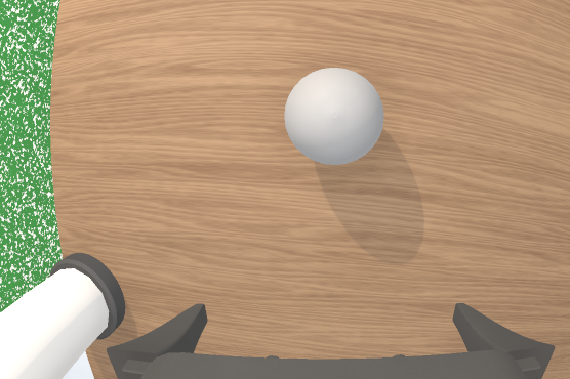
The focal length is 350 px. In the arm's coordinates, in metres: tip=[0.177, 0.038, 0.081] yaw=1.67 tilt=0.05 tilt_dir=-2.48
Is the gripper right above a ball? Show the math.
Ball: pixel (334, 116)
Going straight down, the gripper lands at: (331, 225)
Error right in the picture ≈ 0.001 m
Error up in the picture ≈ 0.081 m
Picture right, in the arm's axes = (cos(yaw), sin(yaw)) = (cos(1.67), sin(1.67)) = (-0.099, 0.995)
Picture up, in the arm's axes = (-sin(yaw), cos(yaw)) = (-0.995, -0.099)
Move = error right * picture right + error up * picture up = 0.001 * (-0.099, 0.995) + 0.081 * (-0.995, -0.099) = (-0.081, -0.007) m
Goal = tip + move = (0.177, 0.038) + (-0.081, -0.007) = (0.096, 0.031) m
Length of the move = sqrt((-0.081)^2 + (-0.007)^2) = 0.081 m
Lined up (within 0.02 m)? 0.081 >= 0.02, so no
